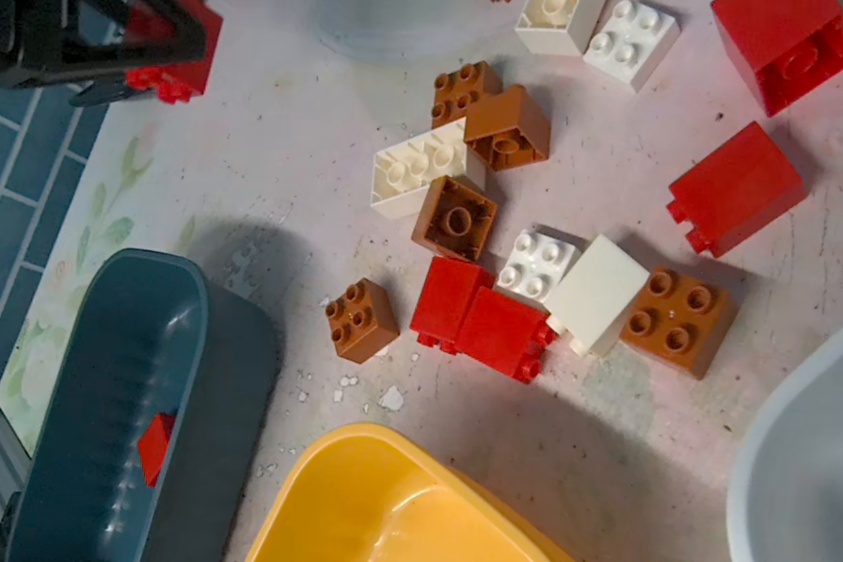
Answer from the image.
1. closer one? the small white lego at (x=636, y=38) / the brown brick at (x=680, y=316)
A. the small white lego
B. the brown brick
B
